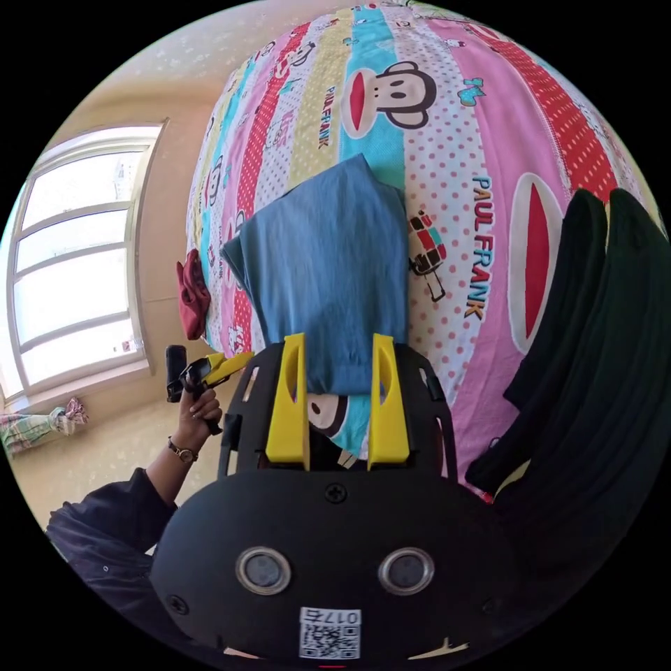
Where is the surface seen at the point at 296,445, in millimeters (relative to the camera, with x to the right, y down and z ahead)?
(-14, 36, 62)

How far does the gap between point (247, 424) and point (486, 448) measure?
0.265 m

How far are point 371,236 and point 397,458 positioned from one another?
0.699 ft

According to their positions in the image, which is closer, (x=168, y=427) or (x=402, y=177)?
(x=402, y=177)

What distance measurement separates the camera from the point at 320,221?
0.713 feet

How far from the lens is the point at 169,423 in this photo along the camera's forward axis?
997 millimetres

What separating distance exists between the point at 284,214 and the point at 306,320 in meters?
0.165

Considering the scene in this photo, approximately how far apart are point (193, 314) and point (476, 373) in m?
0.792

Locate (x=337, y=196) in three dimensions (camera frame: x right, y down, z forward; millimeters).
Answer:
(2, -179, 199)

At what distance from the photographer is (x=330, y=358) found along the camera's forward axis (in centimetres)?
26.6

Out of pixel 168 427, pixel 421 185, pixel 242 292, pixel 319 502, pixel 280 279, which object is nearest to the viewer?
pixel 319 502

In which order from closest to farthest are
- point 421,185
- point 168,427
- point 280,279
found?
point 421,185
point 280,279
point 168,427

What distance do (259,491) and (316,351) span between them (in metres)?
0.227

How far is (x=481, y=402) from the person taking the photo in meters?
0.182

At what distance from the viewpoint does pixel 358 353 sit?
0.795 ft

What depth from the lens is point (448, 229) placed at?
0.569ft

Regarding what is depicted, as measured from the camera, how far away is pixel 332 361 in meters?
0.265

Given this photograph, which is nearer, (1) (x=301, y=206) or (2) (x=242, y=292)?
(1) (x=301, y=206)

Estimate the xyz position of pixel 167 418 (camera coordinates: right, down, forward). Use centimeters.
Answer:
(-121.4, 54.2, 103.5)

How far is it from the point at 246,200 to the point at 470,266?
0.476 metres

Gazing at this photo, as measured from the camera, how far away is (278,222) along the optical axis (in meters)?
0.258

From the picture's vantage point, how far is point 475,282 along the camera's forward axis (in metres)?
0.170
